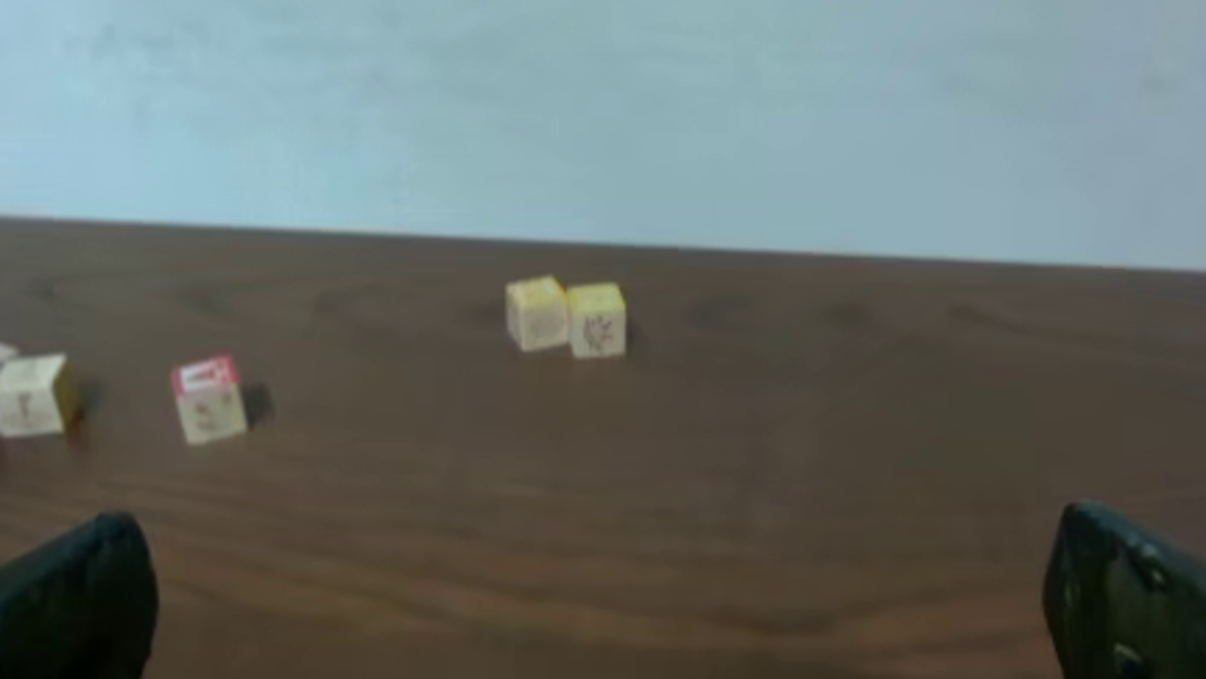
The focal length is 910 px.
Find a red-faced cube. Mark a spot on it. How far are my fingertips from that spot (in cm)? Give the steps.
Where the fingertips would meet: at (579, 589), depth ~ 9.5 cm
Red-faced cube: at (207, 384), depth ~ 44.2 cm
Ahead = object depth - fingertip depth = 44.2 - 9.5 = 34.7 cm
Right of the fingertips ~ -18.3 cm
Down from the fingertips ~ 2.8 cm
Total distance = sqrt(ahead**2 + right**2 + down**2) = sqrt(34.7**2 + (-18.3)**2 + 2.8**2) = 39.3 cm
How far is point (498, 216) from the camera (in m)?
0.64
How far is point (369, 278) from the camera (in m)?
0.60
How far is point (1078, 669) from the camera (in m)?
0.09
